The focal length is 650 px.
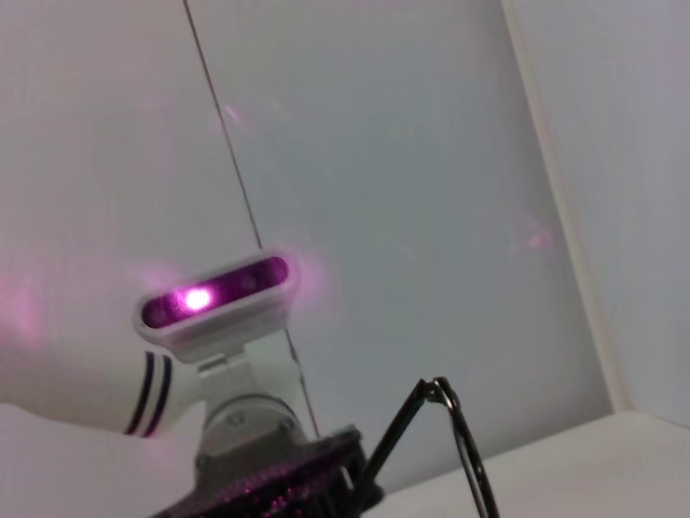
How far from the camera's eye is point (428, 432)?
0.81 meters

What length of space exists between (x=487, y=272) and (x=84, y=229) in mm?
474

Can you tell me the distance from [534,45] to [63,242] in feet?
1.95

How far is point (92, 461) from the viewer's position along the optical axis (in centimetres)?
72.8

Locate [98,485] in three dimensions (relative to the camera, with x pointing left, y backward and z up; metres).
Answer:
(0.281, -0.731, -0.248)

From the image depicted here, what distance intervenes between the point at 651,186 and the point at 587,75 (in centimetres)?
14.4

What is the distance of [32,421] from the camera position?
71.4 cm

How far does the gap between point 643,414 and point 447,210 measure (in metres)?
0.35

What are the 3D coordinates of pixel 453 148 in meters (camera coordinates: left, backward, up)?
(-0.124, -0.803, 0.139)

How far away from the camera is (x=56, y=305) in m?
0.71

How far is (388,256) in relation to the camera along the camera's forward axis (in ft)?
2.58

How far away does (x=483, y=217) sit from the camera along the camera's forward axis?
0.81m

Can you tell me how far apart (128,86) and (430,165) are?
356 mm

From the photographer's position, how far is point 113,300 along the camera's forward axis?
0.72m

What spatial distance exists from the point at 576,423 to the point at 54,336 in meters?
0.64

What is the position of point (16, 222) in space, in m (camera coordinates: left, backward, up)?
(0.357, -0.701, 0.041)

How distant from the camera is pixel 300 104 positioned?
757 millimetres

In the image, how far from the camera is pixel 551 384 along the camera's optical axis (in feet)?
2.76
